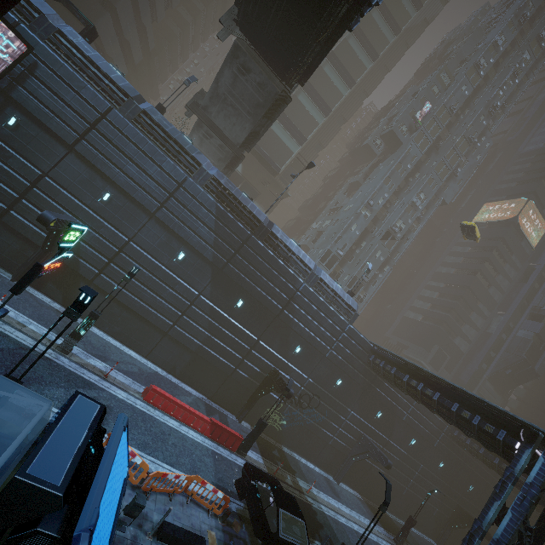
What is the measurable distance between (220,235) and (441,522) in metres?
40.8

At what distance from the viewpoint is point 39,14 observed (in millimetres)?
16266

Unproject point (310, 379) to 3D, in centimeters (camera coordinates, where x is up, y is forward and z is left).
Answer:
(-940, 2397, -333)

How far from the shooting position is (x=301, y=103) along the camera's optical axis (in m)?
38.7

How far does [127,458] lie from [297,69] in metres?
19.7

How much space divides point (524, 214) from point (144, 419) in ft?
230

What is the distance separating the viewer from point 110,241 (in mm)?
18094

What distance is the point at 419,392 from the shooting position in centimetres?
1975

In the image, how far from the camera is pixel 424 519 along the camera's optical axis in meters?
30.5

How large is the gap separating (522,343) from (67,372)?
65181 mm

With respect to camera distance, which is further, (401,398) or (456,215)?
(456,215)

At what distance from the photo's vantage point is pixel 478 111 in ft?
148

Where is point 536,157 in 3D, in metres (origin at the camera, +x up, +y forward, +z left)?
(24.76, 58.47, -56.55)

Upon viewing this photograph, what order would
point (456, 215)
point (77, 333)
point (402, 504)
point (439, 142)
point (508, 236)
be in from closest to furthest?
1. point (77, 333)
2. point (402, 504)
3. point (439, 142)
4. point (508, 236)
5. point (456, 215)

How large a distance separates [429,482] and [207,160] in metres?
39.6

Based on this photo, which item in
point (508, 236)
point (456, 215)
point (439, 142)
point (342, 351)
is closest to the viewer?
point (342, 351)

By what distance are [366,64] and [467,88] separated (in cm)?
1770

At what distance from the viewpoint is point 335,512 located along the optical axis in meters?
20.0

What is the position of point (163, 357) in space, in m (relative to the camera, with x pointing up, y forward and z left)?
(-6.23, 20.05, 7.99)

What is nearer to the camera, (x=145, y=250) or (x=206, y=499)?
(x=206, y=499)

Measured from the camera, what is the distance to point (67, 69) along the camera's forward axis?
648 inches

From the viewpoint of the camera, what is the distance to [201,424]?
53.5ft
